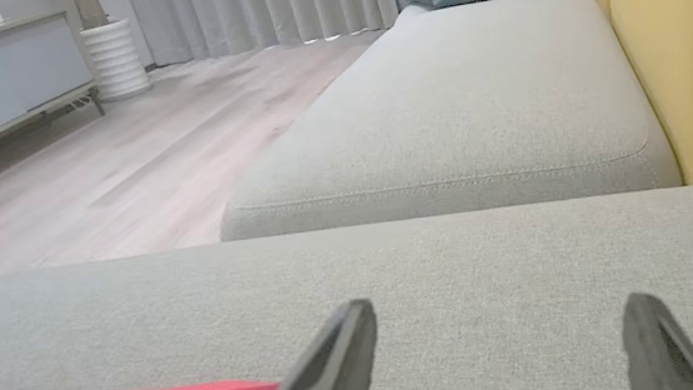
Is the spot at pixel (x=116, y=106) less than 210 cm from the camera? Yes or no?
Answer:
no
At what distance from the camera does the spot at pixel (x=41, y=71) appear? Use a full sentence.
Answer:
Measured from the camera, the spot at pixel (x=41, y=71) is 308.7 cm away.
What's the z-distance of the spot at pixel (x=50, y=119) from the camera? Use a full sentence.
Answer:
The distance from the camera to the spot at pixel (x=50, y=119) is 359.8 cm.
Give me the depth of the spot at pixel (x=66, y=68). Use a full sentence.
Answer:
The spot at pixel (x=66, y=68) lies at roughly 322.5 cm from the camera.
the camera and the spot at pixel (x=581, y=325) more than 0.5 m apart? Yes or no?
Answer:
no
